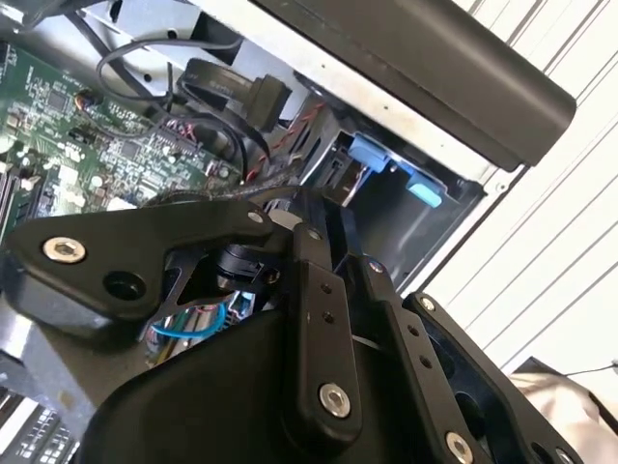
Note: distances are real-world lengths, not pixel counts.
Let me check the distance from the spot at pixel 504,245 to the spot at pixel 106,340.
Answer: 37.4 cm.
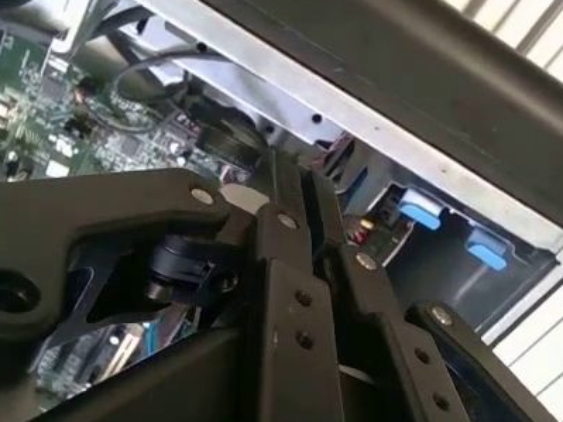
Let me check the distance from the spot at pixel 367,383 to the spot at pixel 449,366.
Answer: 2.5 cm.
